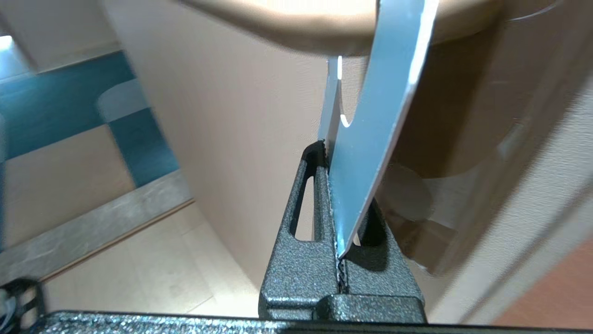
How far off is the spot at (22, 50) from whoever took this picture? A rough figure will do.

Roughly 2.4 m from the viewpoint.

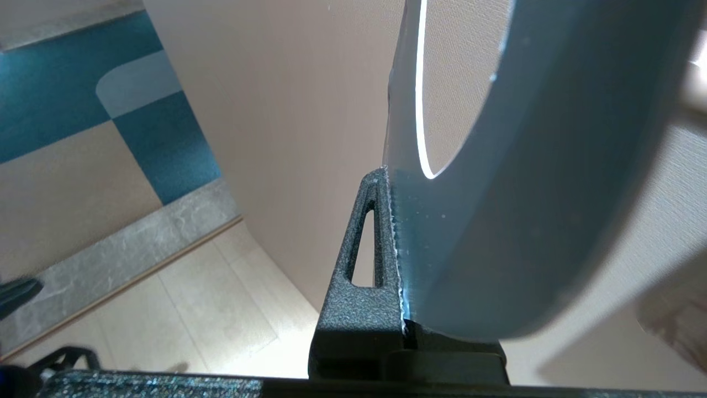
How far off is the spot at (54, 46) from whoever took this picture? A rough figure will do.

Roughly 2.3 m from the viewpoint.

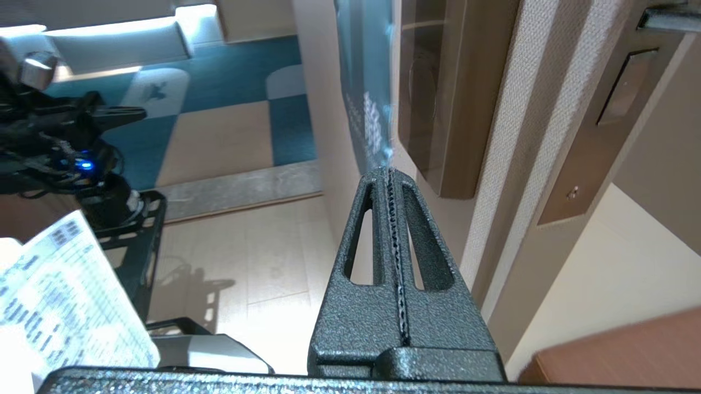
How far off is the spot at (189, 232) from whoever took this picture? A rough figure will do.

Roughly 1.4 m from the viewpoint.

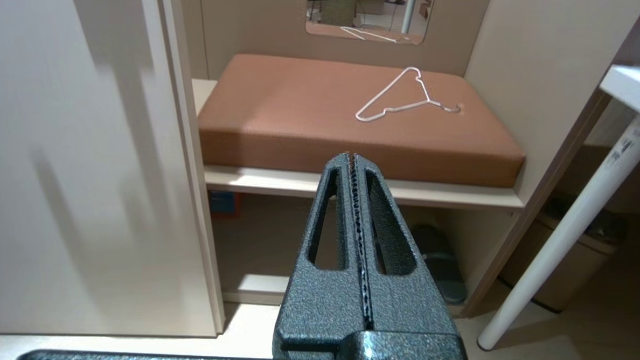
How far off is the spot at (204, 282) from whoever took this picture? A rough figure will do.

Roughly 0.7 m from the viewpoint.

